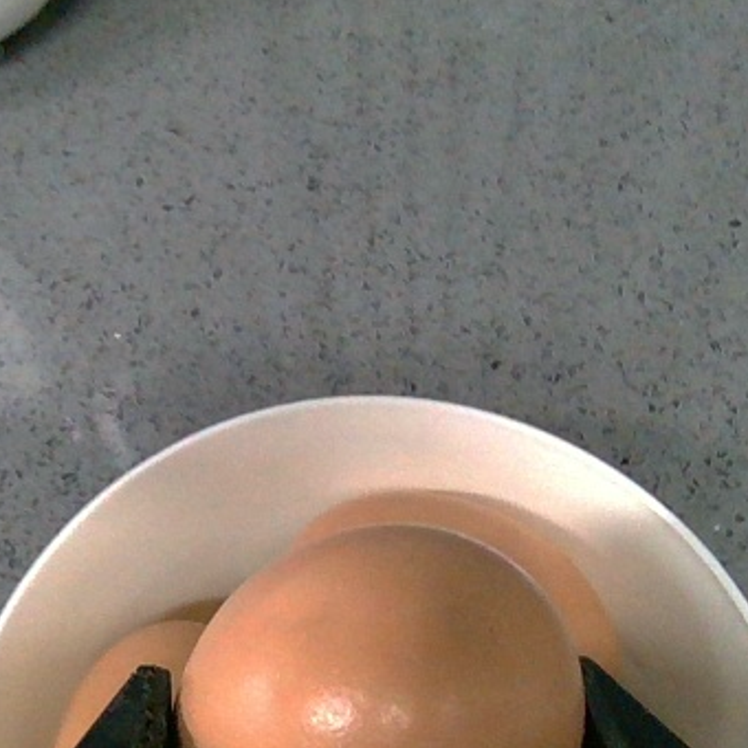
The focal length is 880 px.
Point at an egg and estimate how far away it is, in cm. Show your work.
Position in the image: (381, 705)
Edge pixels: (179, 726), (581, 726)
Apparent size = 581 - 179 = 402 px
Physical size ≈ 3.9 cm
Distance from the camera = focal length · physical size / apparent size = 880 · 3.9 / 402 = 8.5 cm
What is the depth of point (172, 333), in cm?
22.2
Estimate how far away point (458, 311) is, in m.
0.212
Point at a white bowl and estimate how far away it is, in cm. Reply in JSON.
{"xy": [190, 522], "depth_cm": 15.0}
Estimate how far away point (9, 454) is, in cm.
21.1
